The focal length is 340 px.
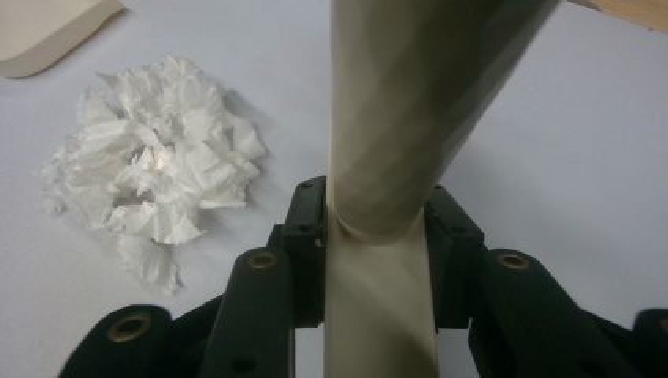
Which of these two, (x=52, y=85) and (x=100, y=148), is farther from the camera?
(x=52, y=85)

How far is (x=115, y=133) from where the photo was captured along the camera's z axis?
0.192 metres

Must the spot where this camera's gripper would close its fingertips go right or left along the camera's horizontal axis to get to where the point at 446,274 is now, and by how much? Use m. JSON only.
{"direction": "right", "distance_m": 0.017}

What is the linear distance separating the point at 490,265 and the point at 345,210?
3.3 cm

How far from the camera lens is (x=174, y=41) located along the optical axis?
0.831 ft

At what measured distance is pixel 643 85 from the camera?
204mm

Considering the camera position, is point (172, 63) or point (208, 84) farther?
point (172, 63)

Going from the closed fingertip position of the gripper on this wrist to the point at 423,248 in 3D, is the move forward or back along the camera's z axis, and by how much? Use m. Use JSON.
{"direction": "back", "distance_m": 0.028}

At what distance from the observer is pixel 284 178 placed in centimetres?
19.9

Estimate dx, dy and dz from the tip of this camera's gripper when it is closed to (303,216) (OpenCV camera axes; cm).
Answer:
(-1.6, -0.2, -2.6)

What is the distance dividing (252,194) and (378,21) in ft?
0.549

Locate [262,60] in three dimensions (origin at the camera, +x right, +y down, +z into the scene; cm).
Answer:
(-4.9, -9.0, 23.8)

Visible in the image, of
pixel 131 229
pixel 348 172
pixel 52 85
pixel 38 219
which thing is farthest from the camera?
pixel 52 85

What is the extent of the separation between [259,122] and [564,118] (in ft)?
0.603

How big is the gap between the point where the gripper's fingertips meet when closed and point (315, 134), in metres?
0.107

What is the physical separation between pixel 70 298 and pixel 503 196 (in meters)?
0.238

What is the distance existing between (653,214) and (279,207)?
19.4 cm

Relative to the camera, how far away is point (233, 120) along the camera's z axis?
205 mm

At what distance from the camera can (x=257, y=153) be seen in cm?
20.4

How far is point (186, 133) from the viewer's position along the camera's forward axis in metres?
0.188

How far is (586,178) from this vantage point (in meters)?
0.184

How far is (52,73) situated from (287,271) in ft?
0.939

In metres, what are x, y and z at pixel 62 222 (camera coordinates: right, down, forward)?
(-0.159, 0.019, 0.199)

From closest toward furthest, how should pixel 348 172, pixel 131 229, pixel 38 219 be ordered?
pixel 348 172 → pixel 131 229 → pixel 38 219

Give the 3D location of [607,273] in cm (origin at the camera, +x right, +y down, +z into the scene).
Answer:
(13.3, 4.0, 16.4)

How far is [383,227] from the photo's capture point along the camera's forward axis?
82mm

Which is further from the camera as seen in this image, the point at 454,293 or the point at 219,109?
the point at 219,109
